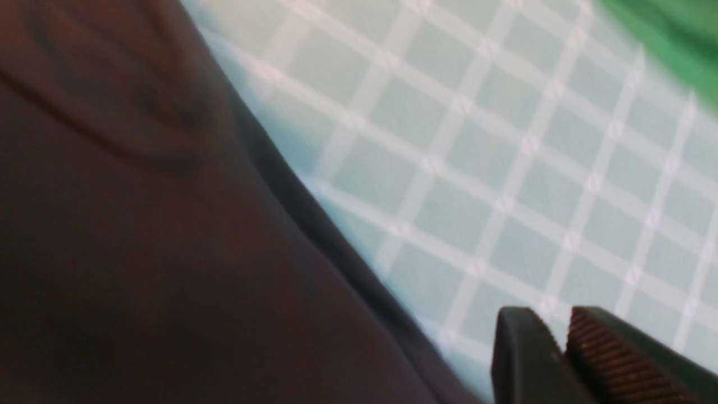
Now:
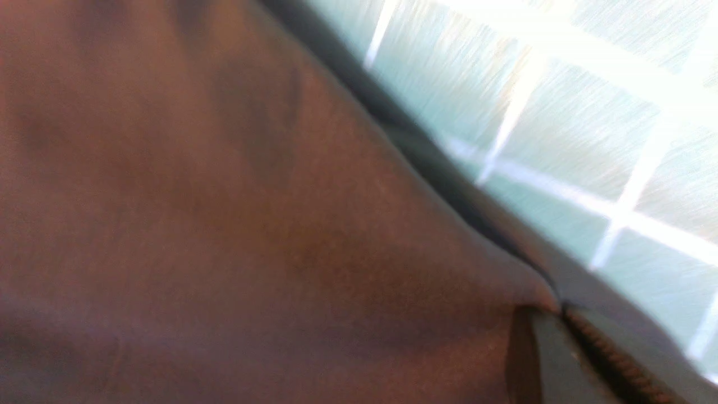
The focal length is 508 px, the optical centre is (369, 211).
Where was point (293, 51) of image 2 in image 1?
[349, 285]
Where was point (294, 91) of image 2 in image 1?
[348, 310]
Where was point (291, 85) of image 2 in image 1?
[347, 306]
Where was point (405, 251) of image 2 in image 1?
out of view
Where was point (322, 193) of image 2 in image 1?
[362, 377]
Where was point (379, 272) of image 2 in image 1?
out of view
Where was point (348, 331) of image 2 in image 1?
out of view
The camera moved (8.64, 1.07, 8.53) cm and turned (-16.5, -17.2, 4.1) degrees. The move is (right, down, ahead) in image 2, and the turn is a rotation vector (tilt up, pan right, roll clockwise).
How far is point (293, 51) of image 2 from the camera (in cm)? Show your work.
Match in image 1: (349, 285)
Lens distortion: small
Corrected for the turn = (349, 285) rotated by (16.5, 17.2, -4.1) degrees = (506, 132)
Disparity in x = 506 - 293 = 213 px
Pixels from centre = 506 - 369 = 137 px
Depth = (focal length * move right - pixels from centre * move ahead) / disparity = (508 * 8.64 - 137 * 8.53) / 213 = (4389.12 - 1168.61) / 213 = 3220.51 / 213 = 15.1 cm
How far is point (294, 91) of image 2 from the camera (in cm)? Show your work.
Match in image 1: (348, 310)
Lens distortion: small
Corrected for the turn = (348, 310) rotated by (16.5, 17.2, -4.1) degrees = (506, 158)
Disparity in x = 506 - 294 = 212 px
Pixels from centre = 506 - 369 = 137 px
Depth = (focal length * move right - pixels from centre * move ahead) / disparity = (508 * 8.64 - 137 * 8.53) / 212 = (4389.12 - 1168.61) / 212 = 3220.51 / 212 = 15.2 cm
